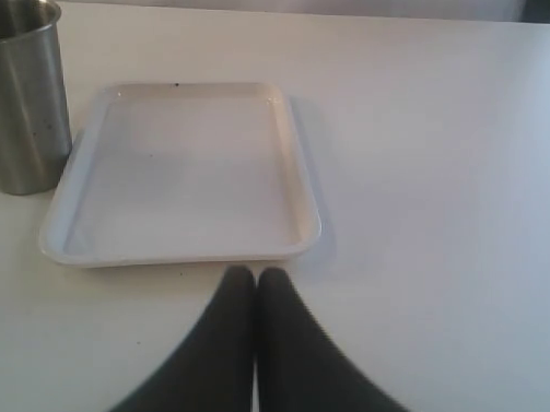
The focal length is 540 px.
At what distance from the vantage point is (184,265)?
347 mm

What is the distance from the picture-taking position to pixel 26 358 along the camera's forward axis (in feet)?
0.941

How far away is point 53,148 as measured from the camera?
0.381 meters

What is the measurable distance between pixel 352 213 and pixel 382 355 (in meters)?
0.118

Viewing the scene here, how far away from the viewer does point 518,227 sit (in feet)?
1.273

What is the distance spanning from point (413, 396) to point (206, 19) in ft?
1.802

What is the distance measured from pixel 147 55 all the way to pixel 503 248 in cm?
41.8

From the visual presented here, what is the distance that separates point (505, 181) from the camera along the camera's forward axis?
43.0 centimetres

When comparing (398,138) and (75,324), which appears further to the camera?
(398,138)

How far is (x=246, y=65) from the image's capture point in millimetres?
581

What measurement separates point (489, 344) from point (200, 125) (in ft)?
0.956

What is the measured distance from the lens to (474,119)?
0.505 m

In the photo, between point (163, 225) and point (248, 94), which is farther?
point (248, 94)

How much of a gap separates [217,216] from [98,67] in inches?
11.02

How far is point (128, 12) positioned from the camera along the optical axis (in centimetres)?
69.5

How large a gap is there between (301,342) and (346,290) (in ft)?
0.831

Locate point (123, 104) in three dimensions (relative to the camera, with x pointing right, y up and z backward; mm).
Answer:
(-145, 97, -504)

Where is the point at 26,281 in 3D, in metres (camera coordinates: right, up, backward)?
(-0.152, -0.046, -0.328)

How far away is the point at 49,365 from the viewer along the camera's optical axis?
0.285 metres

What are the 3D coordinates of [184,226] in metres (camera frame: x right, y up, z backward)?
(-0.063, -0.014, -0.373)
